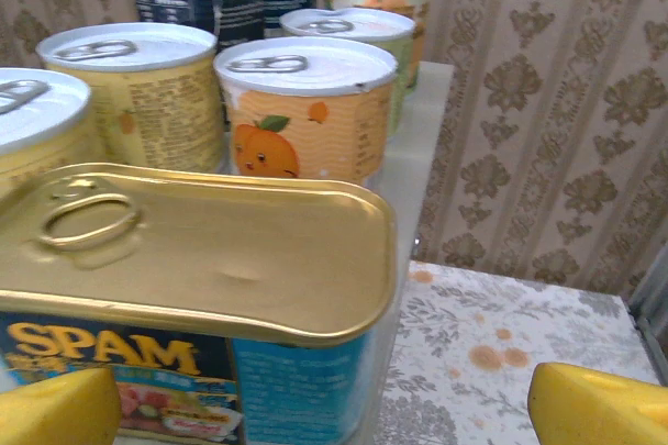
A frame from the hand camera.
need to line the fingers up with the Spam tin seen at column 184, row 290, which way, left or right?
left
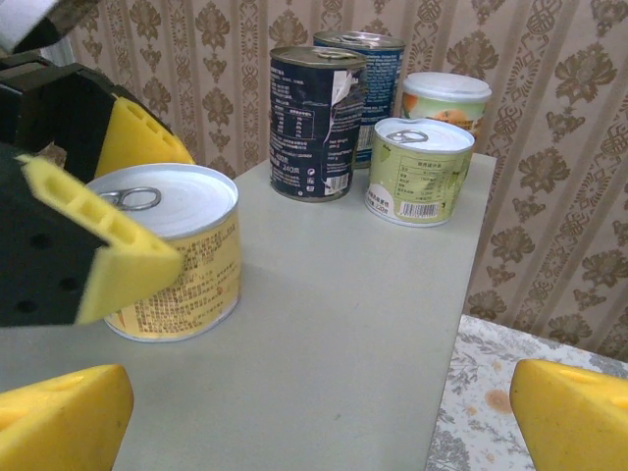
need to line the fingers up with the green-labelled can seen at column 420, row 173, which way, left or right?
right
